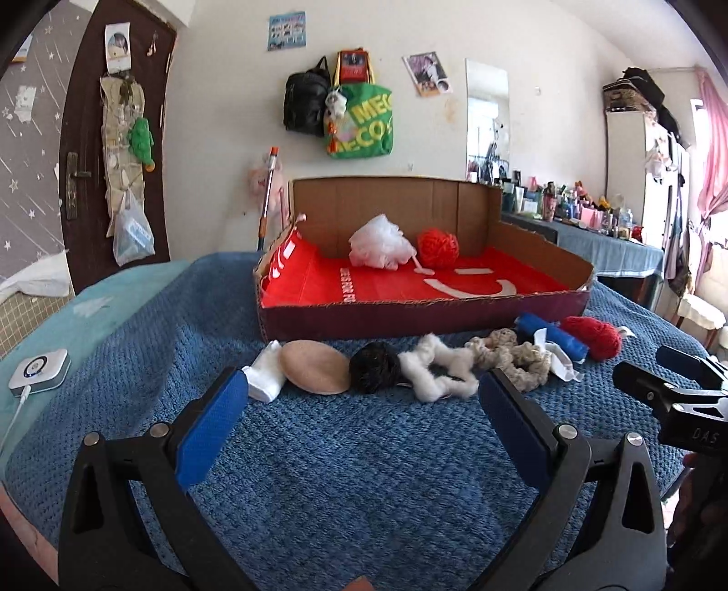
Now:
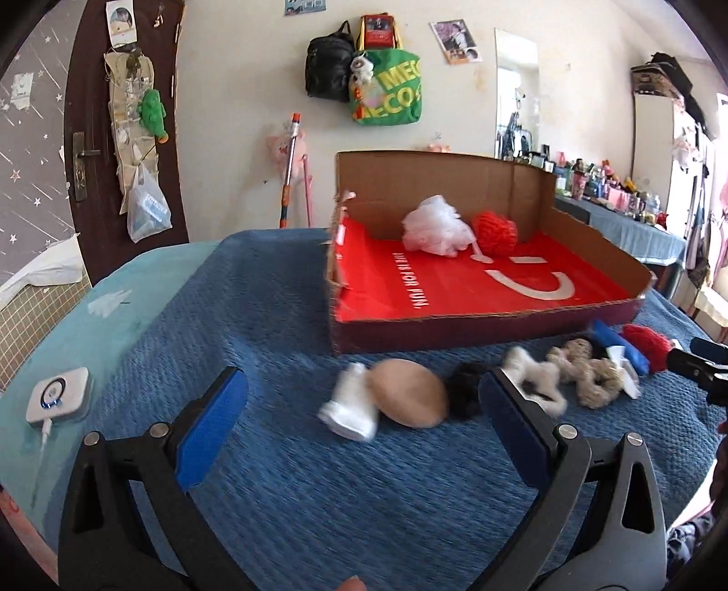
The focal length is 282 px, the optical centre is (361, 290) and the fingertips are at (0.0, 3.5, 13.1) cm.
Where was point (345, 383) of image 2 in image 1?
[261, 355]
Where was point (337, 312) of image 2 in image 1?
[261, 299]
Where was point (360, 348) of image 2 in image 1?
[285, 334]
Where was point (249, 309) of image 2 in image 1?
[205, 310]
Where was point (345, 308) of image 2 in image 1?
[267, 297]
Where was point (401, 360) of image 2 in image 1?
[313, 341]
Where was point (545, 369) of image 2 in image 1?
[459, 354]
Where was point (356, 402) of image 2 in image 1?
[265, 369]
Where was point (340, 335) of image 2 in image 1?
[266, 321]
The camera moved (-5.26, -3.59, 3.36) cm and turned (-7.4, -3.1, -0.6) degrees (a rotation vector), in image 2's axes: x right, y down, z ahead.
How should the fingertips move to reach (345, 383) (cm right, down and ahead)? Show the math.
Match in image 1: (261, 355)
Lens distortion: small
Without the rotation = (261, 355) rotated by (7.4, 3.1, 0.6) degrees = (279, 316)
Parallax in y = 316 - 383 = -67 px
Pixels from centre = 316 - 290 = 26 px
Depth = (focal length × move down - pixels from centre × move ahead) / parallax = (282 × (-3.59) - 26 × 3.36) / (-67) = (-1012.38 - 87.36) / (-67) = -1099.74 / (-67) = 16.4 cm
Right of the camera ≈ -1.0 cm
Down from the camera ≈ 5.6 cm
Offset = (right, down, depth) - fingertips = (-1.0, 5.6, 16.4) - (0.0, 3.5, 13.1) = (-1.0, 2.1, 3.3) cm
Between the fingers? no
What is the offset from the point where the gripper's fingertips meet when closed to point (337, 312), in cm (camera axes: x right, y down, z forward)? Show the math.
Match in image 1: (261, 299)
Lens distortion: too large to triangulate
Depth ≈ 19.1 cm
Right of the camera = (x - centre x) × depth / focal length = (337 - 361) × 19.1 / 282 = -1.6 cm
Down from the camera = (y - centre y) × depth / focal length = (312 - 290) × 19.1 / 282 = 1.5 cm
Offset = (right, down, depth) - fingertips = (-1.6, 1.5, 19.1) - (0.0, 3.5, 13.1) = (-1.6, -2.0, 6.0) cm
Between the fingers? no
